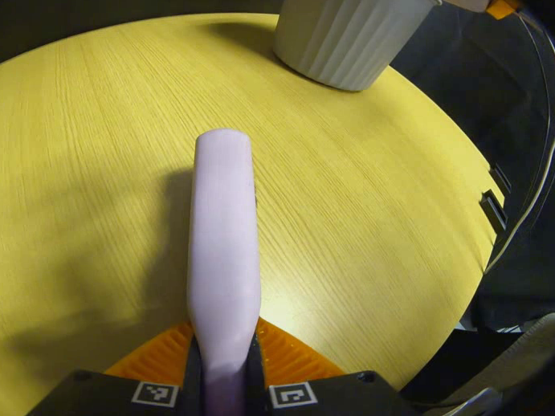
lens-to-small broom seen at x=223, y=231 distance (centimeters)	11.5
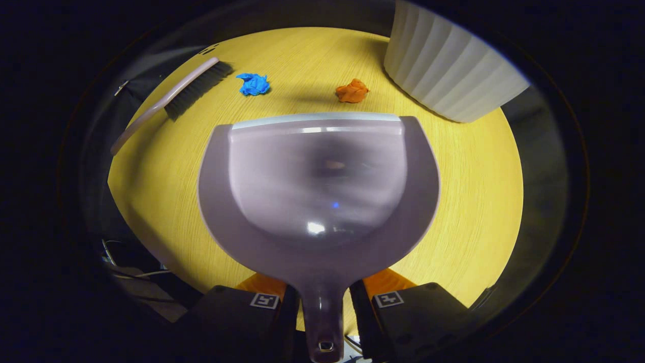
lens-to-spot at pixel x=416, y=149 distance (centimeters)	13.8
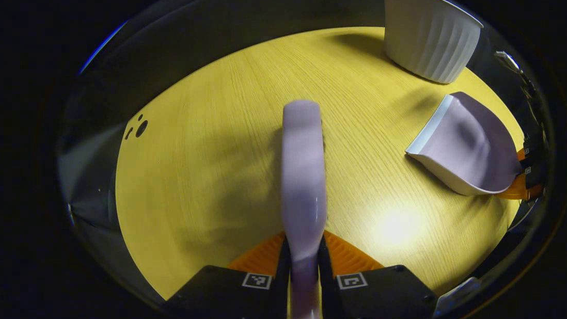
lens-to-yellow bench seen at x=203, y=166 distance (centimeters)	21.1
